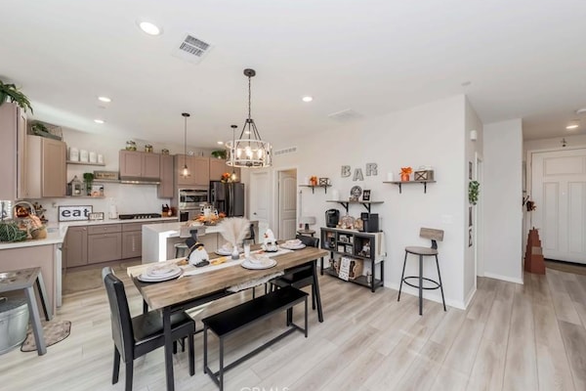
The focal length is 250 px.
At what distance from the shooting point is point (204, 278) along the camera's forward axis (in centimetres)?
193

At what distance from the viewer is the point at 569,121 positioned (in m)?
4.13

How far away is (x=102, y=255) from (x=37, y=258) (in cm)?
215

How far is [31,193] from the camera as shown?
12.8 feet

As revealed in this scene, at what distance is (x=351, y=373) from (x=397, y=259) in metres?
2.14

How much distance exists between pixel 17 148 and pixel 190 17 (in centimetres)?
257

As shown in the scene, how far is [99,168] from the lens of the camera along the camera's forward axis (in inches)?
201

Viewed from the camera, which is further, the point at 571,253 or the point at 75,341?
the point at 571,253

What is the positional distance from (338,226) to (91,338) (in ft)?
11.1

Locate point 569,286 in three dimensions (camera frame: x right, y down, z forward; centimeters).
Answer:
(422, 139, 386)

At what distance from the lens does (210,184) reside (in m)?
6.15

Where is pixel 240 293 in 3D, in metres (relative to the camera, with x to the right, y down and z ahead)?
(-0.73, 1.38, 3.47)

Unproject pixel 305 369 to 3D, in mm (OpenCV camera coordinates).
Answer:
(99, 1425, 2037)

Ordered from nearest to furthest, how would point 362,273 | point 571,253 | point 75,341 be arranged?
point 75,341, point 362,273, point 571,253

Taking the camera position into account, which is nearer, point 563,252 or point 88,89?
point 88,89

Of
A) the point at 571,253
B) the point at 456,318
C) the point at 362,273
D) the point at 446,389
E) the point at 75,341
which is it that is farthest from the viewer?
the point at 571,253

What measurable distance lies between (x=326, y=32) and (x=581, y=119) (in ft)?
15.9

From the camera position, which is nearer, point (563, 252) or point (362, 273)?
point (362, 273)

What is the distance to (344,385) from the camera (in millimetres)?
1877

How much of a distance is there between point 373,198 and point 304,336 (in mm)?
2368

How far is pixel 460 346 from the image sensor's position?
2367mm

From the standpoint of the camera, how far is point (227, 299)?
10.7 ft

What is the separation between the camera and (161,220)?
5.36 metres
